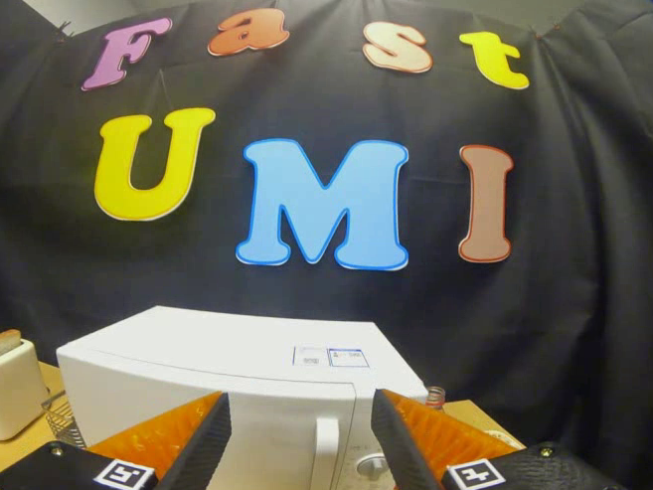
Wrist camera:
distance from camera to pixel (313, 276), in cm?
62.9 cm
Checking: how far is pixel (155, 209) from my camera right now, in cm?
63.6 cm
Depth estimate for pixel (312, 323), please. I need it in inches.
20.6 in
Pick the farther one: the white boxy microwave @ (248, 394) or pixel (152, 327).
pixel (152, 327)
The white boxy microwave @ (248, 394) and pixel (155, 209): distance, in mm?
542 mm
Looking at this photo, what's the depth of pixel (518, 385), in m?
0.625 m
